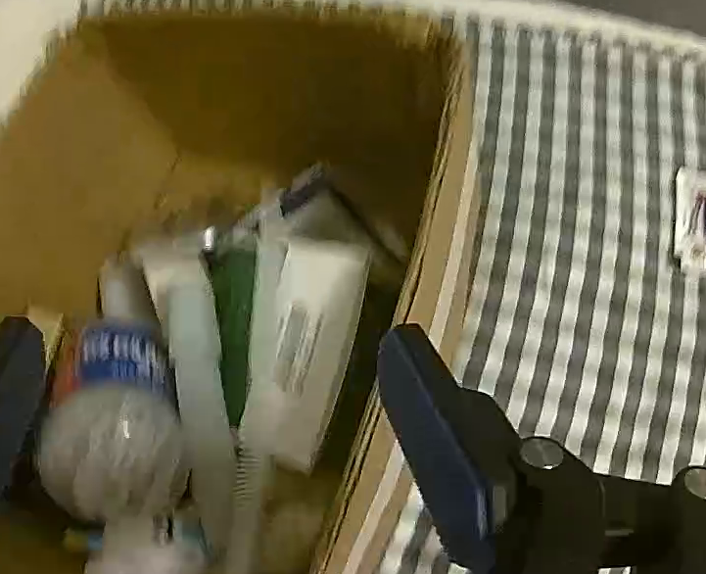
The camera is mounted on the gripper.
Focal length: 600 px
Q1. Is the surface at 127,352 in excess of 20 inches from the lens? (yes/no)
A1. no

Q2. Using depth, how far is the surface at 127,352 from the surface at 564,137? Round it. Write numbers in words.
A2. eleven inches

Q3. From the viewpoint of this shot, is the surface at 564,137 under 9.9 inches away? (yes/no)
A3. no

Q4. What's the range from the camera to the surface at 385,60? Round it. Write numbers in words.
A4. eleven inches

